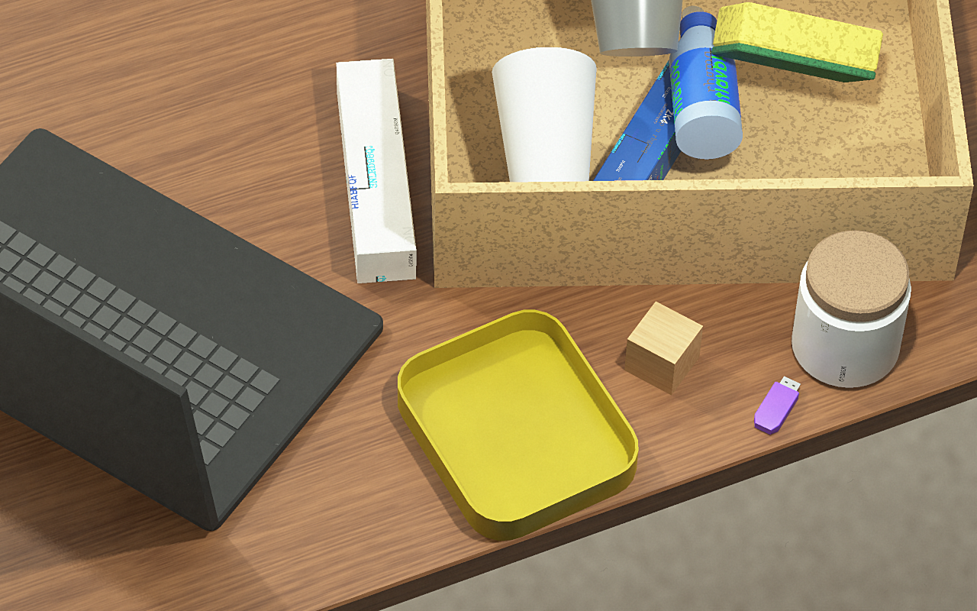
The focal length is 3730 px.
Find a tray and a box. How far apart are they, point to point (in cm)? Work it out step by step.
Tray: at (517, 425), depth: about 278.3 cm
Box: at (375, 171), depth: about 287.3 cm
Offset across the image: about 22.0 cm
Depth offset = 287.3 - 278.3 = 9.0 cm
Total distance = sqrt(offset across the image^2 + depth offset^2) = sqrt(22.0^2 + 9.0^2) = 23.8 cm
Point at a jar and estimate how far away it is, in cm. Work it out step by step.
Pixel: (851, 309)
Edge pixels: (837, 386), (865, 231)
Apparent size = sqrt((865 - 837)^2 + (386 - 231)^2) = 158 px
True size: about 12.1 cm
Distance from the camera = focal length * true size / apparent size = 3730 * 12.1 / 158 = 285.7 cm
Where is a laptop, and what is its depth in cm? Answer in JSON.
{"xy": [166, 317], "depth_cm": 282.1}
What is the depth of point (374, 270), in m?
2.847
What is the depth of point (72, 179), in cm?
289.7
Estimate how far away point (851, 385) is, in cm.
280.3
